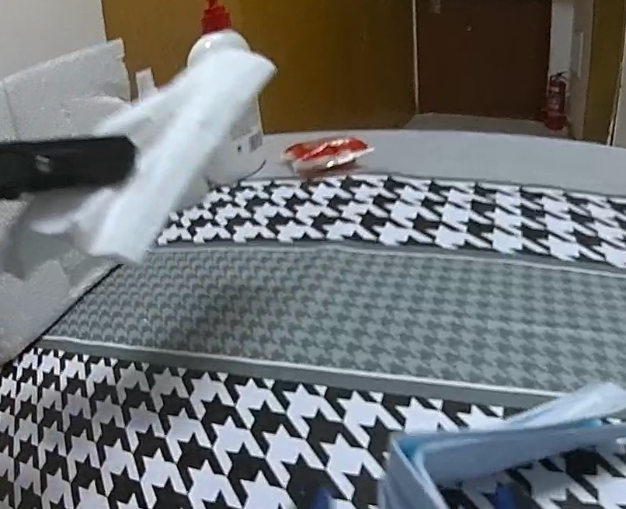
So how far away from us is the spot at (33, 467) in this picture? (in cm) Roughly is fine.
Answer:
18
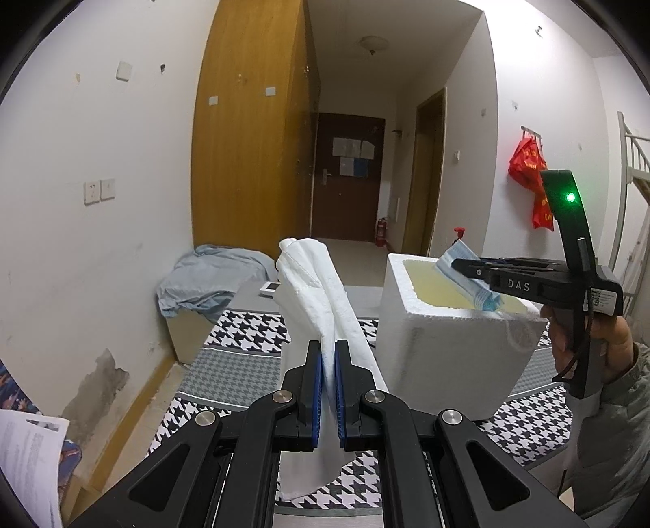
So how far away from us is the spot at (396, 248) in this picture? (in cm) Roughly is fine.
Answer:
326
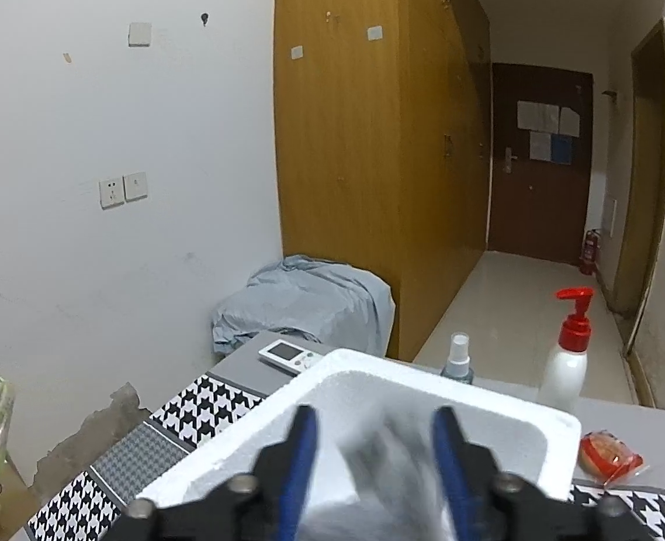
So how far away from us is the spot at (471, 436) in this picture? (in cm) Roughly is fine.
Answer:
18
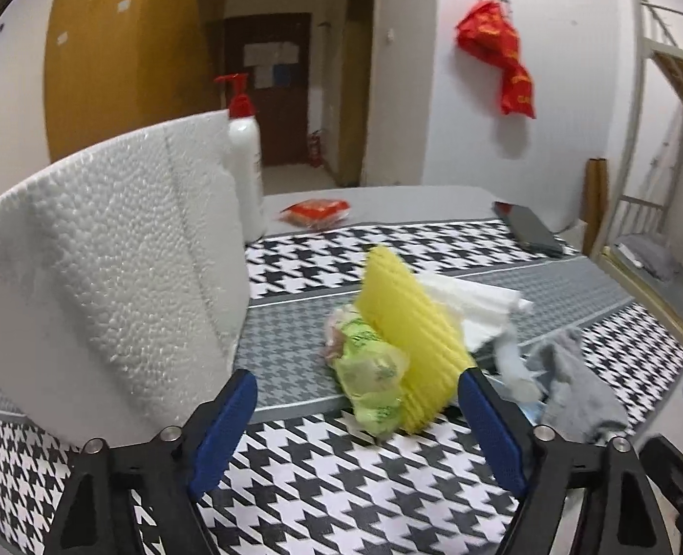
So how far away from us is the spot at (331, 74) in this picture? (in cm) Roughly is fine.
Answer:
267
